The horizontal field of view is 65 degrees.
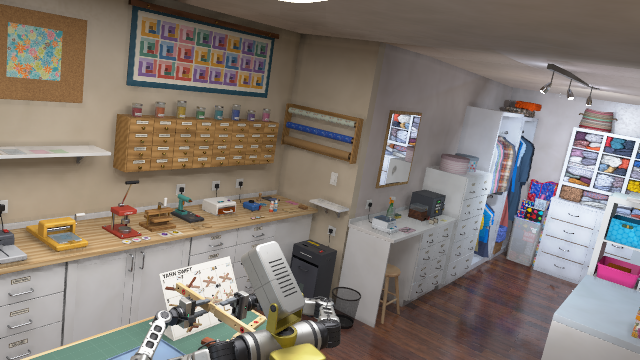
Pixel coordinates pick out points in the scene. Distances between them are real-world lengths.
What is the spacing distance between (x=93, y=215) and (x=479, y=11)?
2.82 meters

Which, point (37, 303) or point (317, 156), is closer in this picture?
point (37, 303)

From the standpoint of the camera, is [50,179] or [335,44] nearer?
[50,179]

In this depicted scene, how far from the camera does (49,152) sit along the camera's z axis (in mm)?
2972

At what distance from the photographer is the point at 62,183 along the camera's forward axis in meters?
3.27

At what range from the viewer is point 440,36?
310.6 cm

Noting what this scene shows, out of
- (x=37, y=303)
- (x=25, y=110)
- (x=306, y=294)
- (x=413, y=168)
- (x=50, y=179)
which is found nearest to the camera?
(x=37, y=303)

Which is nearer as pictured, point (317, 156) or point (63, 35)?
point (63, 35)

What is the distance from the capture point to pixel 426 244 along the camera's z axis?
4.90 m

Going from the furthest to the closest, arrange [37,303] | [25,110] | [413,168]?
[413,168]
[25,110]
[37,303]

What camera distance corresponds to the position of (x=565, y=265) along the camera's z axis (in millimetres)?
6538

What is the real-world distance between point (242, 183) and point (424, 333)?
2.13m

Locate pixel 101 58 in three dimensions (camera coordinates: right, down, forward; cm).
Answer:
(-142.7, -79.3, 326.2)

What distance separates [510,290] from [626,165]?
7.052 feet

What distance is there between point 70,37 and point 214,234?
162.8 cm

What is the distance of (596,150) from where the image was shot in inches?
249.47

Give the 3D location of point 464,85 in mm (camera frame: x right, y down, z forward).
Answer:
(1684, -1101, 5821)

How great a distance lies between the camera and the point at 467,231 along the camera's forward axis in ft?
18.58

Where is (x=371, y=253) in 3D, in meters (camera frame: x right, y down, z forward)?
(0.454, 0.649, 4.408)

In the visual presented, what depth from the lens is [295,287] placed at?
1743mm

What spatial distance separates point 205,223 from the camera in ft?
12.37

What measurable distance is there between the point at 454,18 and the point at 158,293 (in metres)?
2.59

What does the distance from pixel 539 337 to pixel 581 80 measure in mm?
2447
